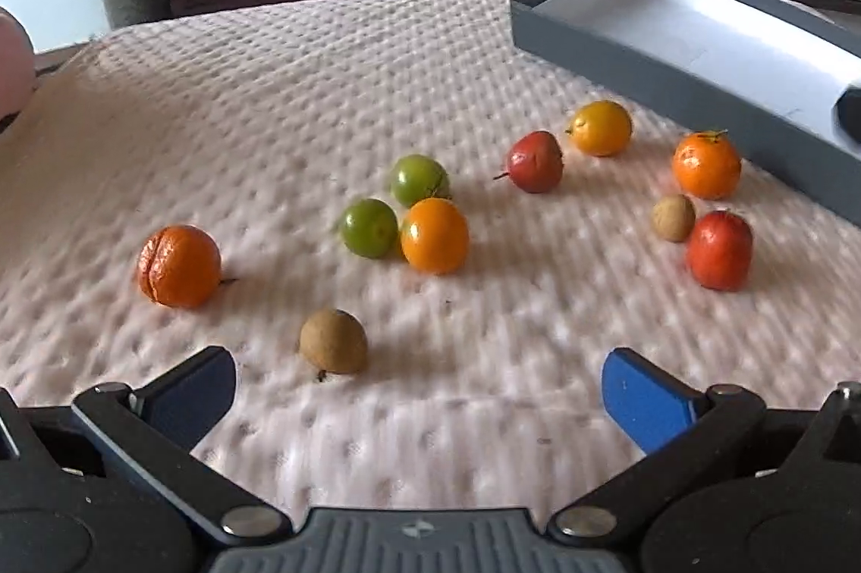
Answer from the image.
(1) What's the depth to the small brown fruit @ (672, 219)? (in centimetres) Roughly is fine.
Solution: 25 centimetres
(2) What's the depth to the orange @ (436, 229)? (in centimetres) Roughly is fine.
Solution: 24 centimetres
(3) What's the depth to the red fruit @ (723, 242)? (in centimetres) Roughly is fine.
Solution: 22 centimetres
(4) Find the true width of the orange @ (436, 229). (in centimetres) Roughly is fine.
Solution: 3 centimetres
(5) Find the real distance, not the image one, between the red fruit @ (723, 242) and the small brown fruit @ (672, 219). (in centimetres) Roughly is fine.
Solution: 4 centimetres
